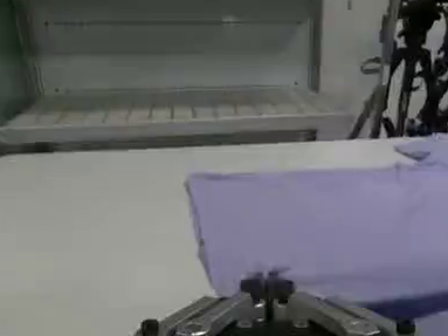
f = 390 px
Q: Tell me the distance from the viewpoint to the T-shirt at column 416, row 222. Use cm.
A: Approx. 39.4 centimeters
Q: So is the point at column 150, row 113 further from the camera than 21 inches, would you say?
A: Yes
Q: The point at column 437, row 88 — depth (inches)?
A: Approx. 41.4 inches
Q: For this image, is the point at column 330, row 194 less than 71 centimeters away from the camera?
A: Yes
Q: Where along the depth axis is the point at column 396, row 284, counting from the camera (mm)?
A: Approx. 301 millimeters
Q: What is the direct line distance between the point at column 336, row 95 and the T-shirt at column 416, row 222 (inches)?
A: Approx. 40.7 inches
